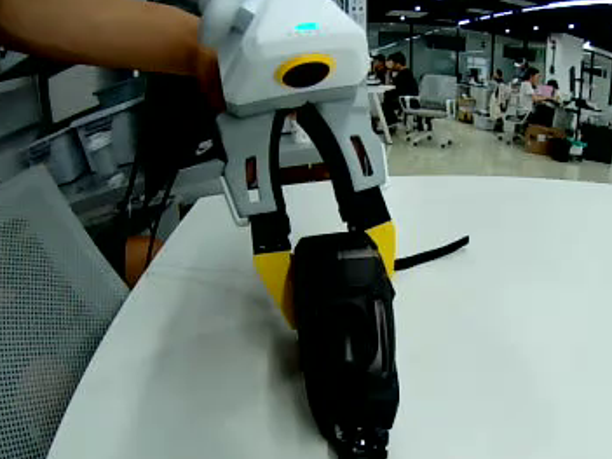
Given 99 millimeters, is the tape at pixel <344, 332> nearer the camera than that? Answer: no
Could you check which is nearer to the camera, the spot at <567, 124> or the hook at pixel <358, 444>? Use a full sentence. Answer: In this photo, of the spot at <567, 124> and the hook at pixel <358, 444>, the one closer to the camera is the hook at pixel <358, 444>.
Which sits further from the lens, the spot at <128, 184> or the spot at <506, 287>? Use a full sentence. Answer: Of the two, the spot at <506, 287> and the spot at <128, 184>, the farther is the spot at <128, 184>.
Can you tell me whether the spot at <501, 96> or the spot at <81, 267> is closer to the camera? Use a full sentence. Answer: The spot at <501, 96> and the spot at <81, 267> differ in depth, and the closer of them is the spot at <81, 267>.
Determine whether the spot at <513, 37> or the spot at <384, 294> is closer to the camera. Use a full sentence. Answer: Between the spot at <513, 37> and the spot at <384, 294>, the one more in the foreground is the spot at <384, 294>.
